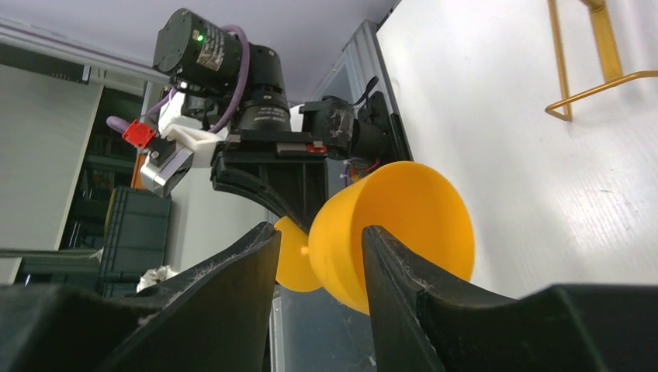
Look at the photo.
The along-axis distance from the fingertips to the gold rack at pixel (615, 77) works out to 15.4 centimeters.
The horizontal offset in the image from the tool tip to the gold rack at pixel (615, 77) is 23.3 centimeters right.
